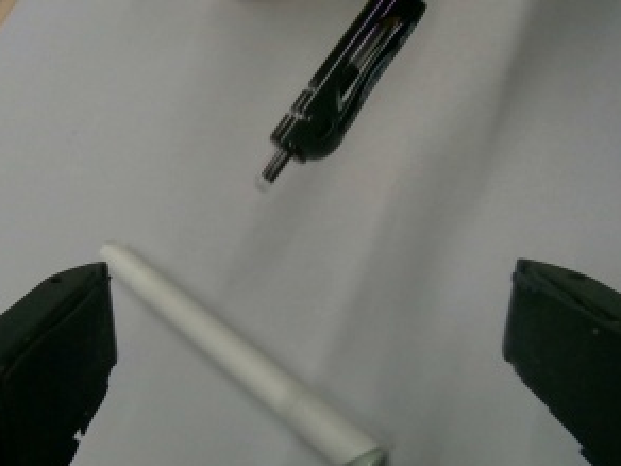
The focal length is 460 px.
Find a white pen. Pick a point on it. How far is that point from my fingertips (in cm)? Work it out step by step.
Where the fingertips would meet: at (301, 286), depth ~ 11.4 cm
White pen: at (237, 356), depth ~ 15.9 cm
Ahead = object depth - fingertip depth = 15.9 - 11.4 = 4.5 cm
Right of the fingertips ~ -1.8 cm
Down from the fingertips ~ 2.7 cm
Distance = sqrt(ahead**2 + right**2 + down**2) = sqrt(4.5**2 + (-1.8)**2 + 2.7**2) = 5.5 cm
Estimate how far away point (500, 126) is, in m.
0.163
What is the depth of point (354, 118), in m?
0.121
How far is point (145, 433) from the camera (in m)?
0.175
